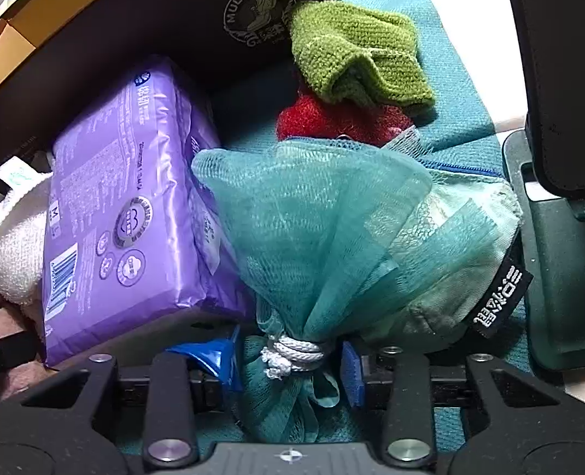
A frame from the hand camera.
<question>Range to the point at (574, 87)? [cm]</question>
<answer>Close to 8.5 centimetres.</answer>
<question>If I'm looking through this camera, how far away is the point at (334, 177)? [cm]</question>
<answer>I'd estimate 10.8 centimetres.</answer>
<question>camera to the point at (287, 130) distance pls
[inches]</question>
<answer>About 7.3 inches from the camera.</answer>
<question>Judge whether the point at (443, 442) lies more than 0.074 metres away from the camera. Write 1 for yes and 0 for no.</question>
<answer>1</answer>
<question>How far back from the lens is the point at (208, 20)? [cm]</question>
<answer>Its depth is about 20.0 centimetres.</answer>
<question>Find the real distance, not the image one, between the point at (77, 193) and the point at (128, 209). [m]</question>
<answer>My estimate is 0.050 metres.</answer>
